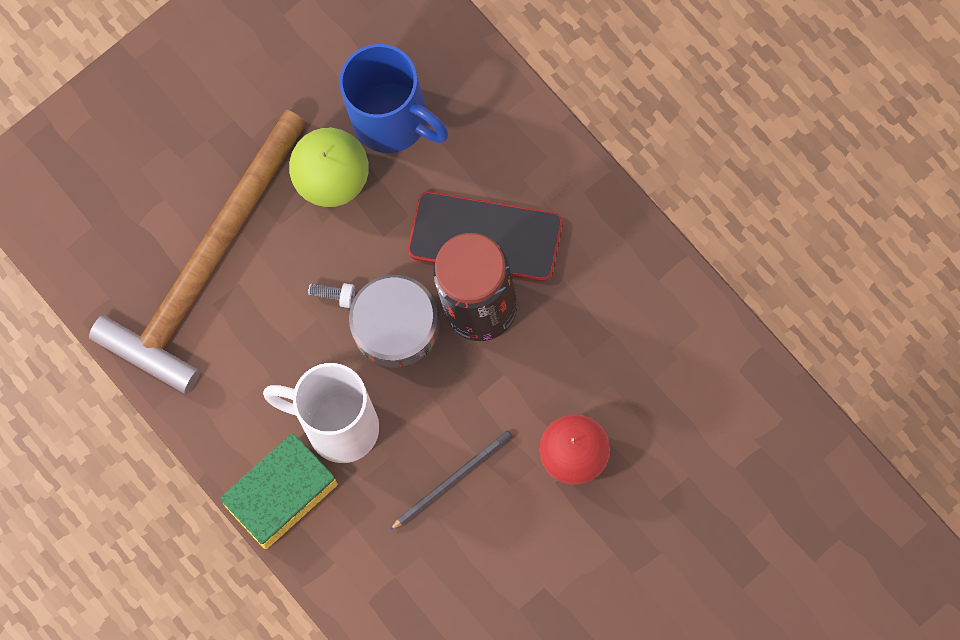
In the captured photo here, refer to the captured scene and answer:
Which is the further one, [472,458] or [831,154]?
[831,154]

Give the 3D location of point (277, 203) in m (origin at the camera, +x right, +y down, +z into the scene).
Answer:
(-0.198, -0.114, 3.321)

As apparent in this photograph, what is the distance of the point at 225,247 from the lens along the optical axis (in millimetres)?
3296

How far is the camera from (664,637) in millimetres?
3179

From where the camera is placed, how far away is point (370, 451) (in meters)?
3.25

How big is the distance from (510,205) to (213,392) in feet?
1.11

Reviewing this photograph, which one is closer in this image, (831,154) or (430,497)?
(430,497)

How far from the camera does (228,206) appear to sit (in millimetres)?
3299

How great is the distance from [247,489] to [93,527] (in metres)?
0.82

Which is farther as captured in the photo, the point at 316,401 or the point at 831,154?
the point at 831,154

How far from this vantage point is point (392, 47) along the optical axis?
10.632ft

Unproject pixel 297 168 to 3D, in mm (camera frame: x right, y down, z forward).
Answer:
(-175, -145, 3266)

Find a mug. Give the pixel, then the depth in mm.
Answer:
(386,100), 3337 mm

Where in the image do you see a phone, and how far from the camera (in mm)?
(492,220), 3292 mm

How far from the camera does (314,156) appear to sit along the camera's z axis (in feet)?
10.69

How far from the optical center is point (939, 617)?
316.5 centimetres

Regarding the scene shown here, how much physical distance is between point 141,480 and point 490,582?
2.950 ft

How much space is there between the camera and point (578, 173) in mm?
3307

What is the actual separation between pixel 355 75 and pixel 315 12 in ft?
0.40
